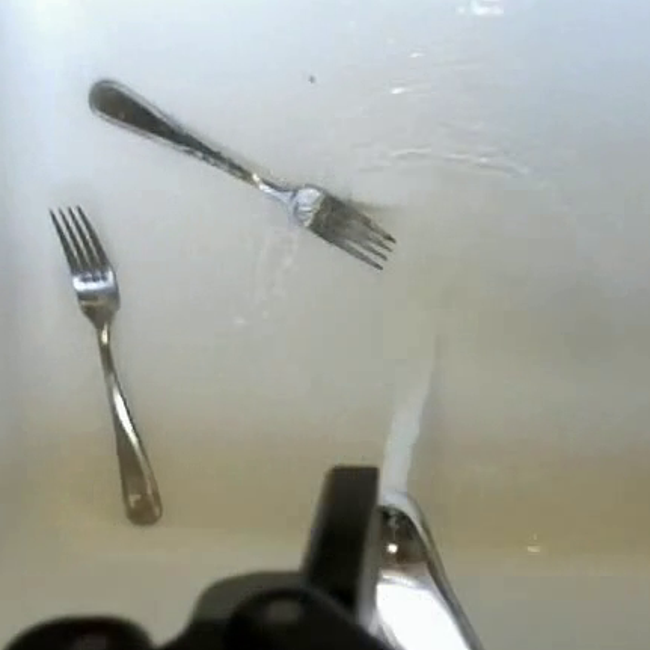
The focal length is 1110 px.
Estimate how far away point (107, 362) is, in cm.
71.6
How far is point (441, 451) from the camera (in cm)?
72.3
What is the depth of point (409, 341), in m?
0.708
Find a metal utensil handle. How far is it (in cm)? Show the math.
Position in the image: (119, 106)
Edge pixels: (90, 88), (261, 191)
Size in pixels = sqrt((261 - 90)^2 + (191 - 88)^2) = 200 px
Real size: about 12.0 cm
Distance from the camera = focal length * real size / size in pixels = 1110 * 12.0 / 200 = 66.6 cm
